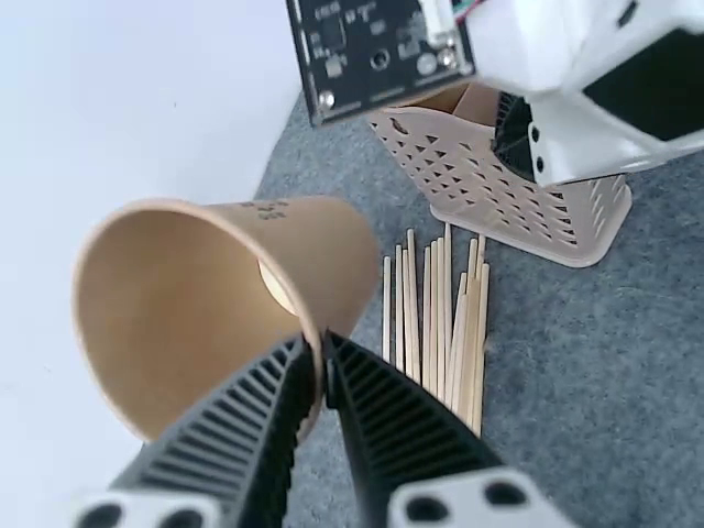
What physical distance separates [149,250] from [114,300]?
1.9cm

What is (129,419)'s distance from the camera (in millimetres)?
149

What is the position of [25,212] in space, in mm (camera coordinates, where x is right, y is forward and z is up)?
(-273, 431, 40)

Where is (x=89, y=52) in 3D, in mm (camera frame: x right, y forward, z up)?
(-215, 426, 176)

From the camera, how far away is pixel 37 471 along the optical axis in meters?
0.465

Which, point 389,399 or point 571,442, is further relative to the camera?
point 571,442

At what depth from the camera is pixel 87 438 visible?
46.3 cm

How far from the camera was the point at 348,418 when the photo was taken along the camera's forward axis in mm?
100

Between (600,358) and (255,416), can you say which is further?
(600,358)

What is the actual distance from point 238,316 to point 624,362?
0.790 ft

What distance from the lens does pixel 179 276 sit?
175 millimetres

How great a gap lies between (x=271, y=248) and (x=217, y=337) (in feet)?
0.243

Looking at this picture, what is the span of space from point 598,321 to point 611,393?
4.3 cm

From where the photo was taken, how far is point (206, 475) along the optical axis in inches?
3.22

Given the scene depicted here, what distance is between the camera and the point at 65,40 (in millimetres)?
406

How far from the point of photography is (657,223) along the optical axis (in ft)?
1.032

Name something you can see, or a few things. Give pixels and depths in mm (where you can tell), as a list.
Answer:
- grey mat [616,363]: 304 mm
- basket [495,187]
- wooden chopsticks [440,319]: 346 mm
- paper cup [198,297]: 183 mm

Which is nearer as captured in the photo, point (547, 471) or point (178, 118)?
point (547, 471)
